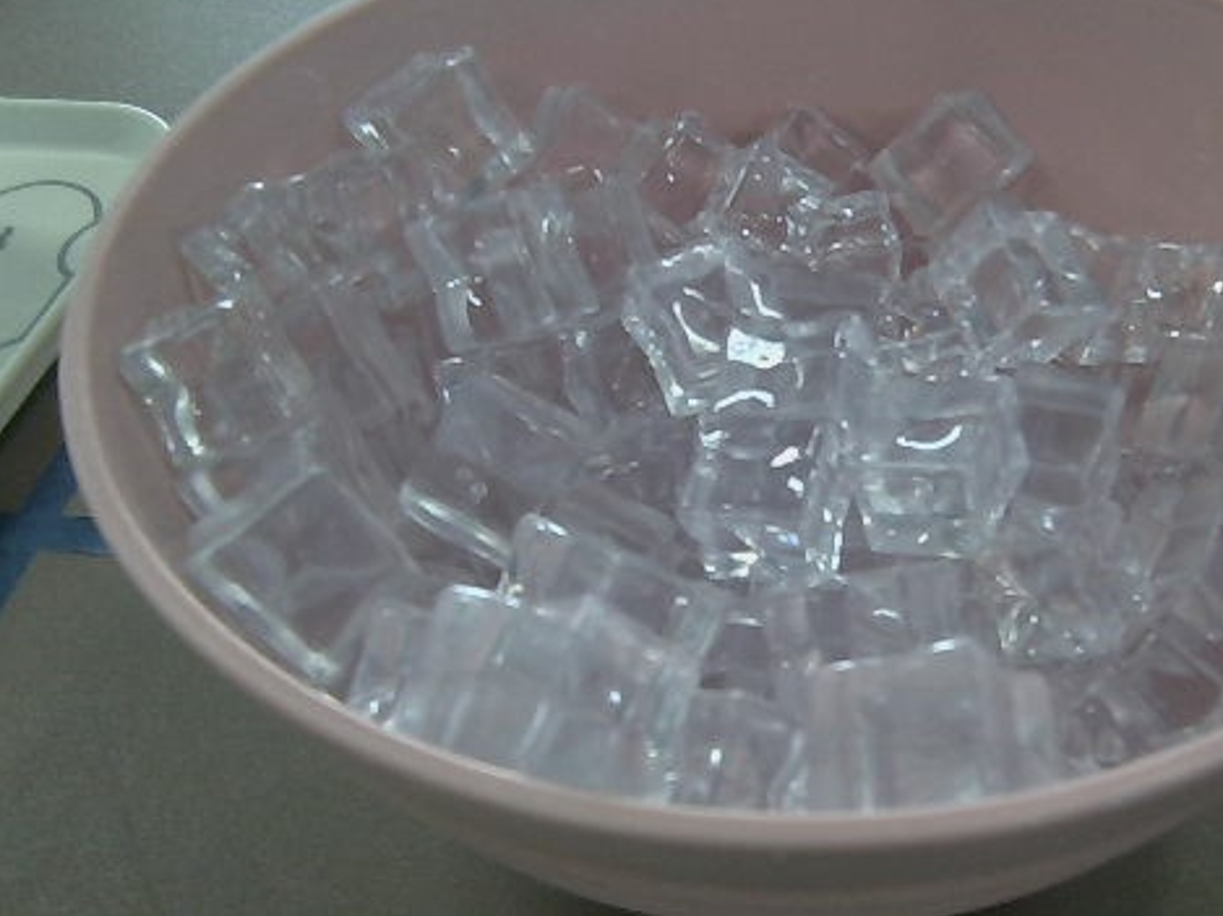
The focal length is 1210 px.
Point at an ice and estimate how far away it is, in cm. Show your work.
Position in the image: (958, 155)
Opposite edges: (893, 203), (1002, 118)
Apparent size = sqrt((1002 - 893)**2 + (203 - 118)**2) = 138 px
Physical size ~ 2.7 cm
Distance from the camera = focal length * physical size / apparent size = 1210 * 2.7 / 138 = 23.7 cm
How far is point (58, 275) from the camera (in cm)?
31.5
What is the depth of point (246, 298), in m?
0.18
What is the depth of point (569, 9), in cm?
24.0
